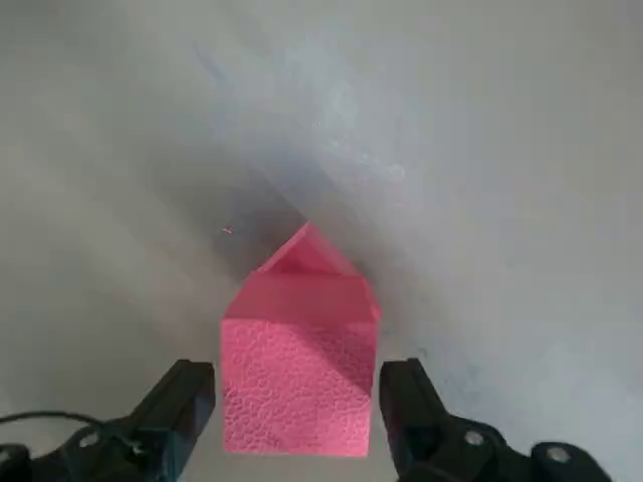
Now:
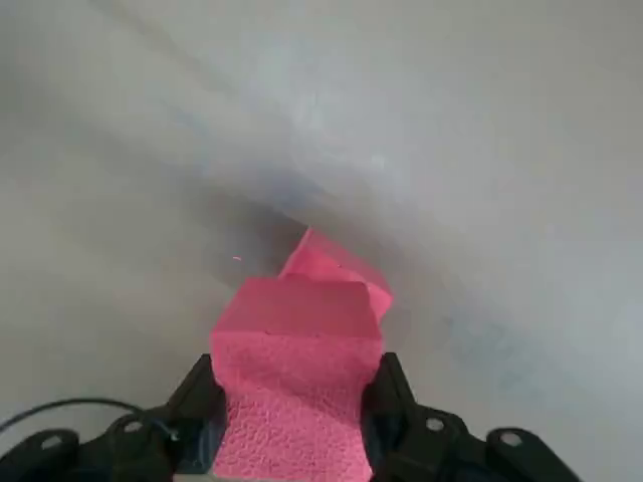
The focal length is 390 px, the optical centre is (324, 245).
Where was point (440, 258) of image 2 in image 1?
[433, 290]
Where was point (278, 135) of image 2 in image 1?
[308, 116]
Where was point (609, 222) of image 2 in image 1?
[607, 302]
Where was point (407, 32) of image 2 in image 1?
[469, 53]
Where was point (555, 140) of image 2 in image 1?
[580, 205]
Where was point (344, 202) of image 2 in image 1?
[354, 205]
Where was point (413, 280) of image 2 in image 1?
[400, 305]
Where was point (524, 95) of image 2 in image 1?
[564, 152]
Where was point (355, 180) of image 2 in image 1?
[372, 186]
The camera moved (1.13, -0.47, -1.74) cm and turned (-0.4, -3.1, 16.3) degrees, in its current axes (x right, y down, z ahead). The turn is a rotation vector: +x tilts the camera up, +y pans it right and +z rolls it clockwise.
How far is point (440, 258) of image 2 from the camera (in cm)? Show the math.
In image 1: (433, 290)
Lens distortion: small
With the camera's turn undone = (433, 290) rotated by (0.4, 3.1, -16.3) degrees = (464, 252)
Shift in x = 464 - 440 = 24 px
Pixels from centre = 464 - 324 = 140 px
Depth = (focal length * move right - pixels from centre * move ahead) / shift = (390 * 1.13 - 140 * (-1.74)) / 24 = (440.7 - (-243.6)) / 24 = 684.3 / 24 = 28.5 cm
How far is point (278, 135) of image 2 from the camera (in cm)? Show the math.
In image 1: (308, 116)
Lens distortion: small
With the camera's turn undone = (308, 116) rotated by (0.4, 3.1, -16.3) degrees = (293, 120)
Shift in x = 293 - 278 = 15 px
Pixels from centre = 293 - 324 = -31 px
Depth = (focal length * move right - pixels from centre * move ahead) / shift = (390 * 1.13 - (-31) * (-1.74)) / 15 = (440.7 - 53.94) / 15 = 386.76 / 15 = 25.8 cm
